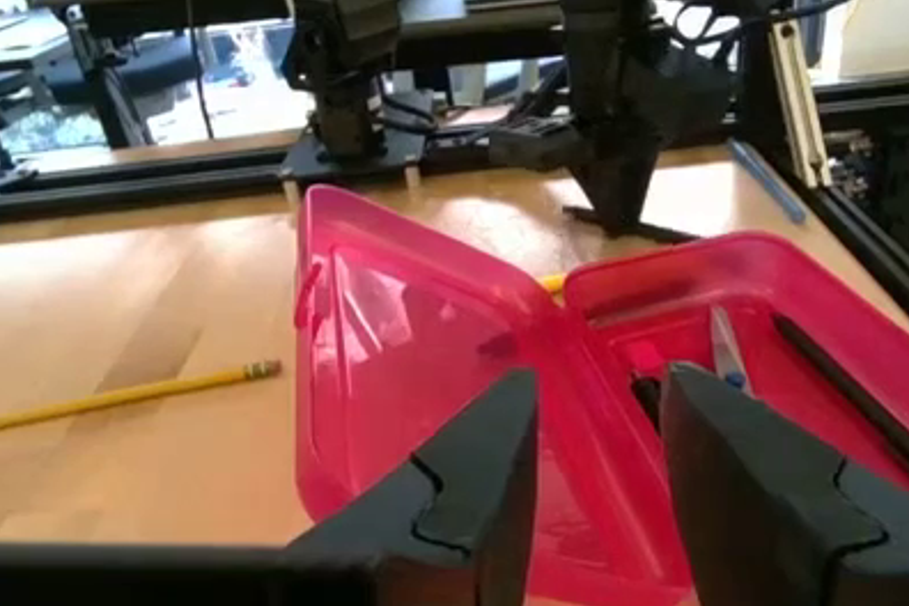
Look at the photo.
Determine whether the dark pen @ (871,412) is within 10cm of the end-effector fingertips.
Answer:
nope
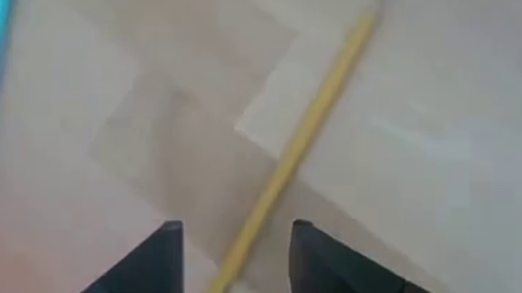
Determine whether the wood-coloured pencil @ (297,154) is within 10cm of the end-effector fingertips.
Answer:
yep
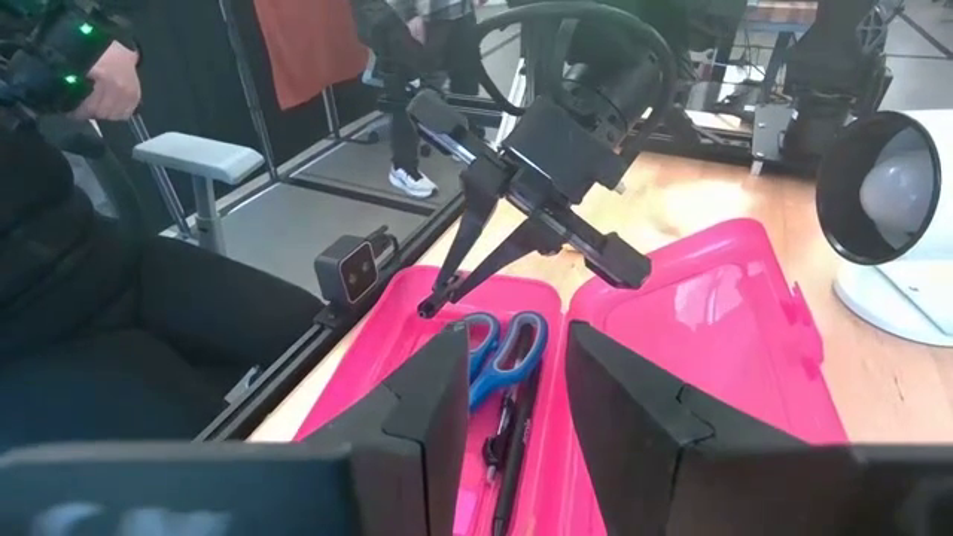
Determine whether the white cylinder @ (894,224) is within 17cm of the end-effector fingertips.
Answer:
nope
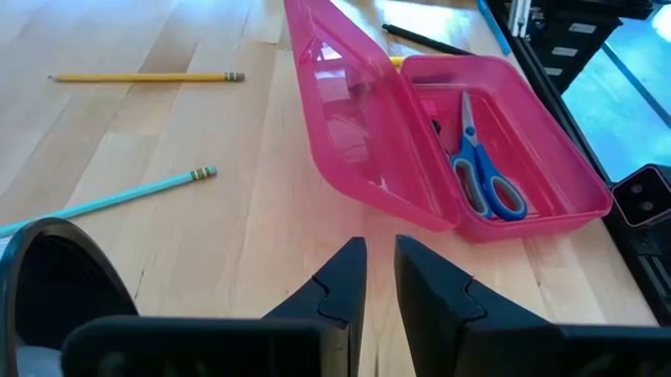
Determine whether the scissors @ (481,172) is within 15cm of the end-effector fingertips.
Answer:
nope
